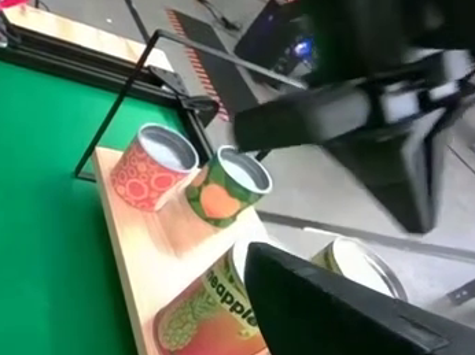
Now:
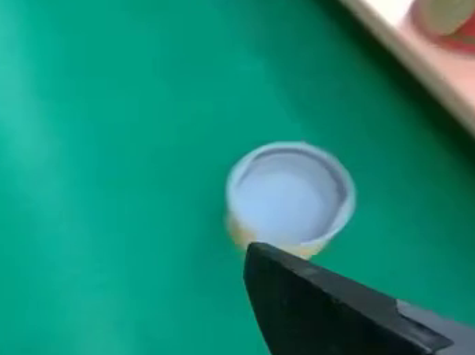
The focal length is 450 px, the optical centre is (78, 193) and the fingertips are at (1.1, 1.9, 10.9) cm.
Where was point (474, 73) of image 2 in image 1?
out of view
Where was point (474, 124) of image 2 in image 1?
out of view
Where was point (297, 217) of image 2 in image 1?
out of view
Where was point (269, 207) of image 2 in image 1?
out of view
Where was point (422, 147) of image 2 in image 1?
out of view
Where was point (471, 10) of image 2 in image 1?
[186, 342]
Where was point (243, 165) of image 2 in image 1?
out of view
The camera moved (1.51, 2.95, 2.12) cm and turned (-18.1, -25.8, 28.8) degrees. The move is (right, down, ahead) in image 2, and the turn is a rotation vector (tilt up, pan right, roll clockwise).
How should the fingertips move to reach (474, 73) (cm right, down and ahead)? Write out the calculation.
Same point in image 1: out of view, so can't triangulate
Estimated depth ≈ 24.0 cm
Right of the camera ≈ 21.5 cm
Down from the camera ≈ -6.5 cm
Offset = (right, down, depth) − fingertips = (21.5, -6.5, 24.0) − (1.1, 1.9, 10.9) = (20.4, -8.4, 13.1) cm
Between the fingers? no
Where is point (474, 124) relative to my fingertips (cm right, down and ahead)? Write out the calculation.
Same point in image 1: out of view, so can't triangulate
Estimated depth ≈ 23.6 cm
Right of the camera ≈ 21.1 cm
Down from the camera ≈ -3.7 cm
Offset = (right, down, depth) − fingertips = (21.1, -3.7, 23.6) − (1.1, 1.9, 10.9) = (20.0, -5.6, 12.7) cm
Between the fingers? no
